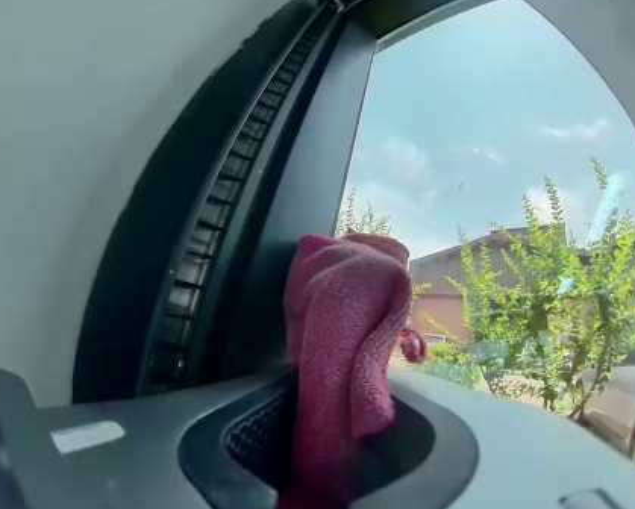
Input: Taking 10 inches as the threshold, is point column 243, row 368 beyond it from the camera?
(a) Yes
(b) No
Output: (b)
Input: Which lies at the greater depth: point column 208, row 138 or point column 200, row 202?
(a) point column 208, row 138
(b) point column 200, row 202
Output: (a)
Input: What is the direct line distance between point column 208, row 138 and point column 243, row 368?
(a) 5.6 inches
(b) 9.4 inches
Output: (a)
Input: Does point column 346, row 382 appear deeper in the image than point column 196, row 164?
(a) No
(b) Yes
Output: (a)
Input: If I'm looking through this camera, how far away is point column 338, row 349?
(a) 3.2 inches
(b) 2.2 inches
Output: (a)
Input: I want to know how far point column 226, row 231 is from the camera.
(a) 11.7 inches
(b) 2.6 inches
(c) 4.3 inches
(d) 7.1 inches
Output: (c)
